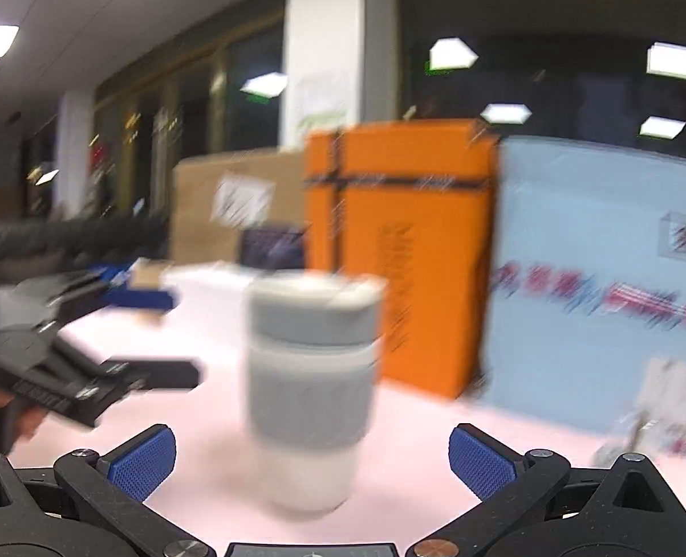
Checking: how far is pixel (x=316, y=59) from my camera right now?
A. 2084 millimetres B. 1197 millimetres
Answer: A.
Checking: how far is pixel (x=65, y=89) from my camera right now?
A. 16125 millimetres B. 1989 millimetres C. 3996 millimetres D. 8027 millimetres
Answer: C.
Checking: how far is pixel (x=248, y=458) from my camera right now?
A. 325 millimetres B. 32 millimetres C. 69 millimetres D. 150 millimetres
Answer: A.
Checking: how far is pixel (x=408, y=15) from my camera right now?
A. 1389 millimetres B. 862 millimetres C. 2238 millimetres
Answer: C.
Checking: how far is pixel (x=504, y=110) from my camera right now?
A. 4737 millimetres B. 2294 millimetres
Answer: B.
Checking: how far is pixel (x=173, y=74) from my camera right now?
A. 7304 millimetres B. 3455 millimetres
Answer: B.
